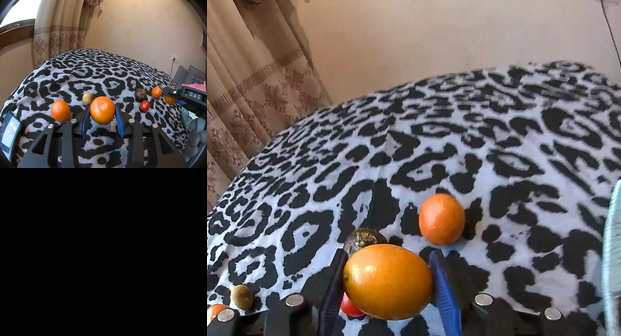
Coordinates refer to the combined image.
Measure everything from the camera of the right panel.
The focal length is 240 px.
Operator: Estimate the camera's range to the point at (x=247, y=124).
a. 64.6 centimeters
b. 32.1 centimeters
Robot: a.
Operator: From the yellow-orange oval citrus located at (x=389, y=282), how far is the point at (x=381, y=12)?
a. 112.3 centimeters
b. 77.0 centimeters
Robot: a.
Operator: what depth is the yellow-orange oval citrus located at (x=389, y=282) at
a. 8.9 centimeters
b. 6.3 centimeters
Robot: a.
